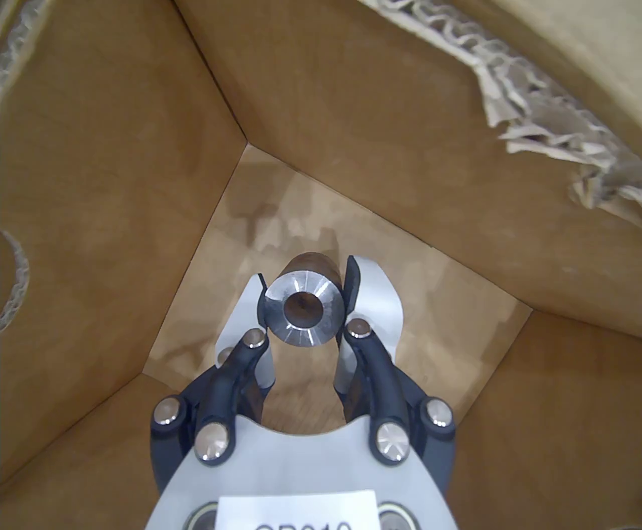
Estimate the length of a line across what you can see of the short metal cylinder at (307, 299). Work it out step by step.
Real size ≈ 3.4 cm
Edges: (265, 299), (342, 299)
Apparent size = 342 − 265 = 77 px
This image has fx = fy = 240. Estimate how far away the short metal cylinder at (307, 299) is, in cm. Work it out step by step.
Distance = focal length × real size ÷ apparent size = 240 × 3.4 ÷ 77 = 10.6 cm
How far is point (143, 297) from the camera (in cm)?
15.7
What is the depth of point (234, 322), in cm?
9.8
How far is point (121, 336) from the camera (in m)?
0.153
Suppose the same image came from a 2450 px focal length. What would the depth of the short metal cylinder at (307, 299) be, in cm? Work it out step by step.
Distance = focal length × real size ÷ apparent size = 2450 × 3.4 ÷ 77 = 108.2 cm
